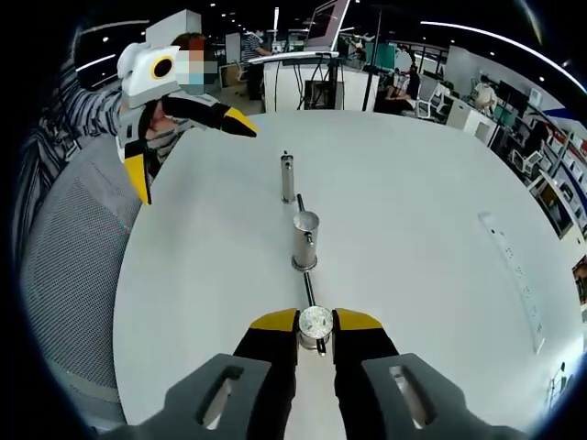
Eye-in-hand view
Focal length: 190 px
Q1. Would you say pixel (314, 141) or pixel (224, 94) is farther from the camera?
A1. Between pixel (314, 141) and pixel (224, 94), the object deeper in the scene is pixel (224, 94).

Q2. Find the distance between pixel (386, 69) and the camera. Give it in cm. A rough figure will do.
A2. The camera is separated from pixel (386, 69) by 113 cm.

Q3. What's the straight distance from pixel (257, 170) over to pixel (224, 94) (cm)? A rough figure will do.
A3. The 3D distance between pixel (257, 170) and pixel (224, 94) comes to 448 cm.

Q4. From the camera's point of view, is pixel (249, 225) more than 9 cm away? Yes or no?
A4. Yes

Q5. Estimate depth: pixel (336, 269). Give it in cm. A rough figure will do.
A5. The depth at pixel (336, 269) is 19 cm.

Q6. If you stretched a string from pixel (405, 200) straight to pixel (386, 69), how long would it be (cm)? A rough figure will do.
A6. distance from pixel (405, 200) to pixel (386, 69) is roughly 162 cm

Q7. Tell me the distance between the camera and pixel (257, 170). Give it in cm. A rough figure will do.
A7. The camera is separated from pixel (257, 170) by 29 cm.

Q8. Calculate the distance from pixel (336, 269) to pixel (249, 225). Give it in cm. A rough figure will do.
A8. The straight-line distance between pixel (336, 269) and pixel (249, 225) is 11 cm.

